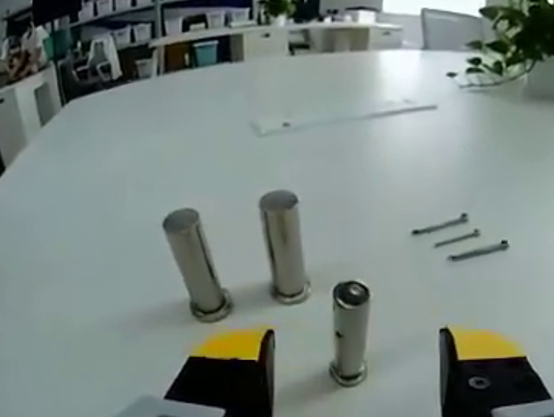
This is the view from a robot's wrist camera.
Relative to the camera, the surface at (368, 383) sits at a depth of 13.8 cm.
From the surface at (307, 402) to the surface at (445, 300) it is 10.2 cm.
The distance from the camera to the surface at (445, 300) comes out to 17.2 cm.
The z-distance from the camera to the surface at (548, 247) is 18.6 cm.
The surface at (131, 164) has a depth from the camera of 37.2 cm.
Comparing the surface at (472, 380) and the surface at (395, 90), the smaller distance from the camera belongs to the surface at (472, 380).
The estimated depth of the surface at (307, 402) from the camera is 13.5 cm.
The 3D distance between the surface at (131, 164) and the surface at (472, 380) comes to 39.4 cm.
